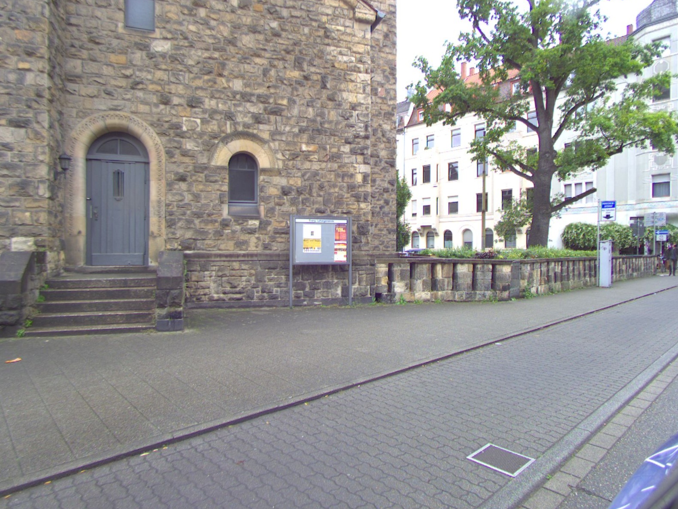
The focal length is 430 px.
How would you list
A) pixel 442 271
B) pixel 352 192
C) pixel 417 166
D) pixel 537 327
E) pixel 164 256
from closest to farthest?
pixel 164 256, pixel 537 327, pixel 352 192, pixel 442 271, pixel 417 166

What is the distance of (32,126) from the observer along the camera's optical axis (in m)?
7.06

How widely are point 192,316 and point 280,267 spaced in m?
2.30

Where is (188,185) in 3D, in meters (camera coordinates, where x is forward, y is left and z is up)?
(8.90, 3.20, 1.42)

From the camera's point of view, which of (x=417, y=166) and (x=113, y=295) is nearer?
(x=113, y=295)

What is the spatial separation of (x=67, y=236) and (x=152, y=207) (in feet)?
5.54

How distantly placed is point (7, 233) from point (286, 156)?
18.0 feet

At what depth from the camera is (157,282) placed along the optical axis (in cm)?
662

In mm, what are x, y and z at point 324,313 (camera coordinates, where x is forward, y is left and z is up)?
(8644, 295, -1150)

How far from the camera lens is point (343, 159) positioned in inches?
398

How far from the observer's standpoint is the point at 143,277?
7.55m

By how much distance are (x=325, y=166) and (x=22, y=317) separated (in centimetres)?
652

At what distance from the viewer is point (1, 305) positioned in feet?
19.3

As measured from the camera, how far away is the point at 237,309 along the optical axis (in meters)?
8.96

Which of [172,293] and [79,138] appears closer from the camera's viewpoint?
[172,293]

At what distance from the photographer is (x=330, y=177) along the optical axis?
10014 millimetres

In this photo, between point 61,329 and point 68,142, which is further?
point 68,142

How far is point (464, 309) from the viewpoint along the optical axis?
9.63m

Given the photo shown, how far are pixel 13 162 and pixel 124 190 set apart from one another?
2062 mm

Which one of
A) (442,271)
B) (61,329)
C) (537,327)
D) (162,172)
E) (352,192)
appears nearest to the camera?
(61,329)

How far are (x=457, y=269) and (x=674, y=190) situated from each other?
32427 mm

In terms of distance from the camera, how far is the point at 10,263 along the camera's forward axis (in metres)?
6.16

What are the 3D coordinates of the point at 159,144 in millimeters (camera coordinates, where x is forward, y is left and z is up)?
(8714, 3755, 2209)
